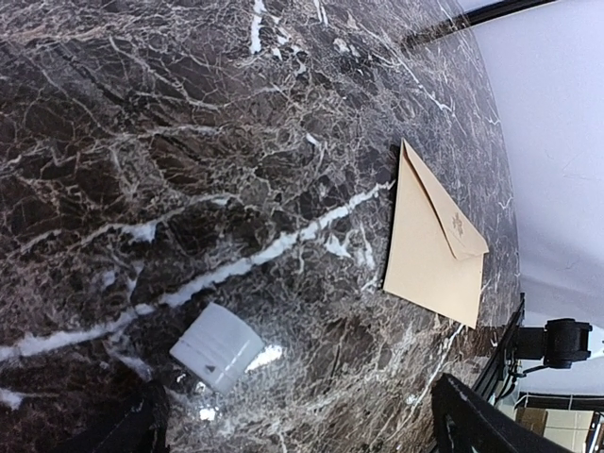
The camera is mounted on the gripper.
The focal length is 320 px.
1. If the robot grabbed the envelope when it meant to grab the small white cap seen at x=217, y=348, did it err to the left or right?
Right.
2. Does the envelope fall short of being as close to the camera as the small white cap seen at x=217, y=348?
Yes.
3. Dragging both straight at the camera, does the envelope reach it after the small white cap seen at x=217, y=348?
Yes.
4. Shove the envelope away from the small white cap seen at x=217, y=348: does it go left or right in this picture?
Right.
